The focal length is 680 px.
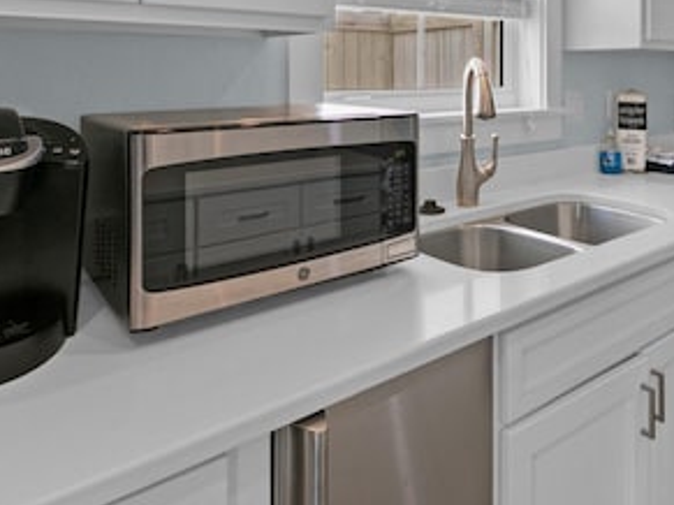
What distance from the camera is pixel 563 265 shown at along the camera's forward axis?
1.32 m

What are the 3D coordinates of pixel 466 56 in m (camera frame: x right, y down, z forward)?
(0.44, -0.66, 2.19)

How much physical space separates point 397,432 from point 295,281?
1.02 ft

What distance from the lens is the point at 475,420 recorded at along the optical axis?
1.12 m

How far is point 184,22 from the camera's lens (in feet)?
3.78

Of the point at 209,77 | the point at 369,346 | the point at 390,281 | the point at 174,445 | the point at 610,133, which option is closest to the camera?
the point at 174,445

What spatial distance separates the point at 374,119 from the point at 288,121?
18 cm

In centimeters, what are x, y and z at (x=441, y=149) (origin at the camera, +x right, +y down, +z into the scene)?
(31, -31, 198)

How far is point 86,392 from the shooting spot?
0.92 m

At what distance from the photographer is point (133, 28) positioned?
4.33 feet

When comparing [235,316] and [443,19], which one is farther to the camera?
[443,19]

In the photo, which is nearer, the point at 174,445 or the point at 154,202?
the point at 174,445

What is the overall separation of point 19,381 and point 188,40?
825 mm

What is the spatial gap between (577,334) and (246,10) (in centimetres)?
86

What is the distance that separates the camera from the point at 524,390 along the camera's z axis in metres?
1.19

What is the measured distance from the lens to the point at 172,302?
1.05 meters

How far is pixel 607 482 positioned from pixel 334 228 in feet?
2.54

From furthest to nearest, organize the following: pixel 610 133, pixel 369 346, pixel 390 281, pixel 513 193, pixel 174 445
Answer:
1. pixel 610 133
2. pixel 513 193
3. pixel 390 281
4. pixel 369 346
5. pixel 174 445

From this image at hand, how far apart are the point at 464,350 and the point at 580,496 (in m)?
0.49

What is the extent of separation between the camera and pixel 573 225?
198cm

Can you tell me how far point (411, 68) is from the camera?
204cm

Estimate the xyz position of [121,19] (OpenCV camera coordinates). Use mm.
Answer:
(-339, -375, 1104)

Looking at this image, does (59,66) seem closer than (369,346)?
No
